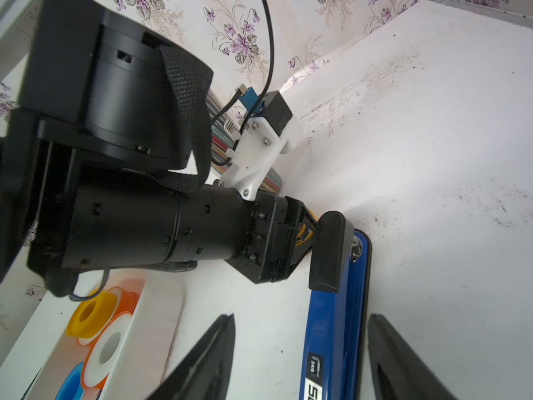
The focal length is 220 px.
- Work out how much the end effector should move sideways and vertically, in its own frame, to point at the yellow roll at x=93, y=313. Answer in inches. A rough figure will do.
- 10 inches to the left, 6 inches down.
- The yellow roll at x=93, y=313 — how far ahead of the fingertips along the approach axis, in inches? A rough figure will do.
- 5 inches.
